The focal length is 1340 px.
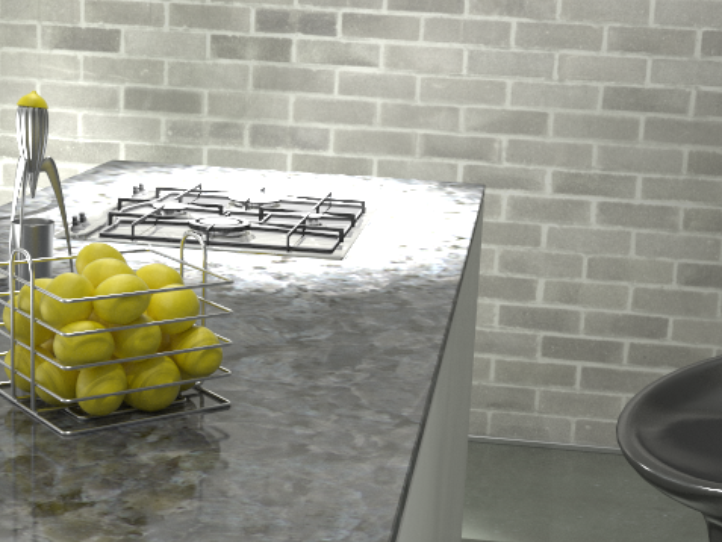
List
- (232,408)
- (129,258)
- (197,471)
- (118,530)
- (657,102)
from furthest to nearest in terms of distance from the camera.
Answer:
(657,102) > (129,258) > (232,408) > (197,471) > (118,530)

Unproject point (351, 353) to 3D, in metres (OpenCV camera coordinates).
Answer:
(-0.01, 0.10, 1.68)

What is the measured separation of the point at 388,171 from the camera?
418cm

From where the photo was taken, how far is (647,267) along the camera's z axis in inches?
163

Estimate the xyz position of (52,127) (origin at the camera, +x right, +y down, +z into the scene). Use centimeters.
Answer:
(-98, -46, 428)

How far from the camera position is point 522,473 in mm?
4046

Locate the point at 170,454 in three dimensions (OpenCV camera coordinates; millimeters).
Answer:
(-185, 178, 1302)

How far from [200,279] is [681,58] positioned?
2373mm

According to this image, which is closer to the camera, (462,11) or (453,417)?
(453,417)

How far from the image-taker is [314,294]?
6.49 ft

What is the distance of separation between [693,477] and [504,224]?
2431mm

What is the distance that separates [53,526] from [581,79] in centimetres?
316

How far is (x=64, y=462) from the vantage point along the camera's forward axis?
1269 millimetres

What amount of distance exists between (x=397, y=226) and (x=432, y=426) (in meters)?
0.96

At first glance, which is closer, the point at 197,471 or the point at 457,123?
the point at 197,471

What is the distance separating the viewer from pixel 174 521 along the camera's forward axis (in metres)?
1.15

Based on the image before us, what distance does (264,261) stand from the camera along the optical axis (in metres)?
2.19

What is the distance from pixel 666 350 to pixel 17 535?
331 cm

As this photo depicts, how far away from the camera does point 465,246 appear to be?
2392mm

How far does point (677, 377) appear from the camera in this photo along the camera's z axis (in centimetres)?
207

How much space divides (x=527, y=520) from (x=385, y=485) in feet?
8.30

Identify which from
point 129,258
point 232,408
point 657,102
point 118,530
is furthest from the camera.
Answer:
point 657,102

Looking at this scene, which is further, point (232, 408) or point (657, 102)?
point (657, 102)
